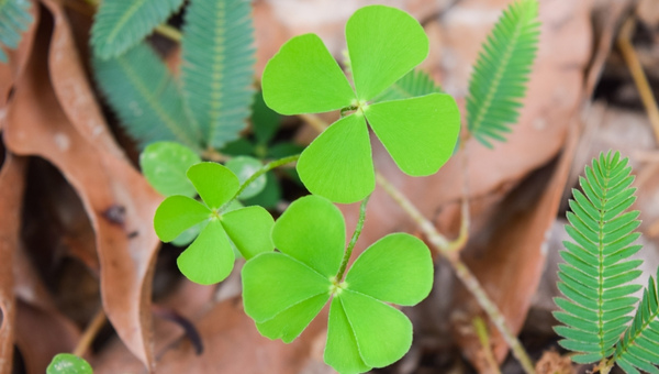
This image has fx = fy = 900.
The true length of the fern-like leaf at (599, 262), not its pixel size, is 1 inch.
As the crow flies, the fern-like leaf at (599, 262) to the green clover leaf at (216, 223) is 2 inches.
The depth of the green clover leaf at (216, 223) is 5 inches.
